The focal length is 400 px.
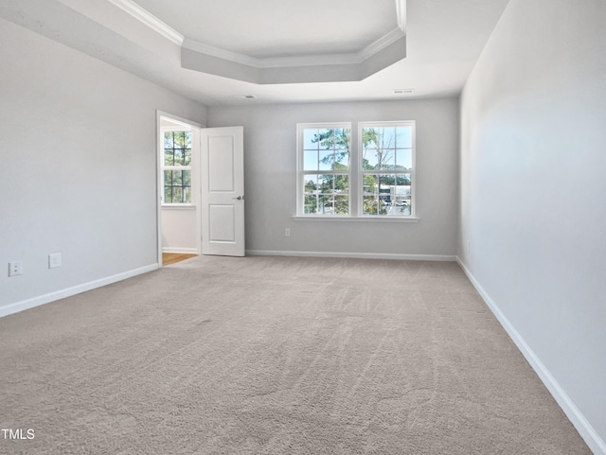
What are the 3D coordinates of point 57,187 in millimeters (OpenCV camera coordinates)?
(-2236, -362, 3678)

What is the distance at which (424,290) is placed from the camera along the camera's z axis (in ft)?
13.3

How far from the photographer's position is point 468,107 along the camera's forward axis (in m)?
4.81

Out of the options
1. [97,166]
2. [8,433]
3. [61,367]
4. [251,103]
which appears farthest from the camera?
[251,103]

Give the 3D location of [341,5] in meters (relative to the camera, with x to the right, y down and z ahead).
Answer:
(0.35, -2.01, 3.65)

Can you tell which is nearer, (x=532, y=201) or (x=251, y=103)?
(x=532, y=201)

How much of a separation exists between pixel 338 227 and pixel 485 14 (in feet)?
12.0

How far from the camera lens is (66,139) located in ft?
12.4

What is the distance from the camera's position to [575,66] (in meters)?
1.71

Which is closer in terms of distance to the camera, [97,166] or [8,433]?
[8,433]

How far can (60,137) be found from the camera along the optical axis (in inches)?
145

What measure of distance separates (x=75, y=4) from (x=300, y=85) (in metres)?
2.71

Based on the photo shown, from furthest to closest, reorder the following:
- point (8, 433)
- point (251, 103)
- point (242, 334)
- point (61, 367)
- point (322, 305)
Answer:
1. point (251, 103)
2. point (322, 305)
3. point (242, 334)
4. point (61, 367)
5. point (8, 433)

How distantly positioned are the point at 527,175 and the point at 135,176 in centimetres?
414

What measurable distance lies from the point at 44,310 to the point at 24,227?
28.1 inches

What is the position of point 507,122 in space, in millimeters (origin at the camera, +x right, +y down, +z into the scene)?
(1454, -746, 2867)

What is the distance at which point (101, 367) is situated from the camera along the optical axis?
221 cm

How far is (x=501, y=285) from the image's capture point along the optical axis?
304 centimetres

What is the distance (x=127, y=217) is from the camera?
469 centimetres

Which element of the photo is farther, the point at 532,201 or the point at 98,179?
the point at 98,179

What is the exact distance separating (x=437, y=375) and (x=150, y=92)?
15.2 ft

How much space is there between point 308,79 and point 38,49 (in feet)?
9.36

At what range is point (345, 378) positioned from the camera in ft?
6.81
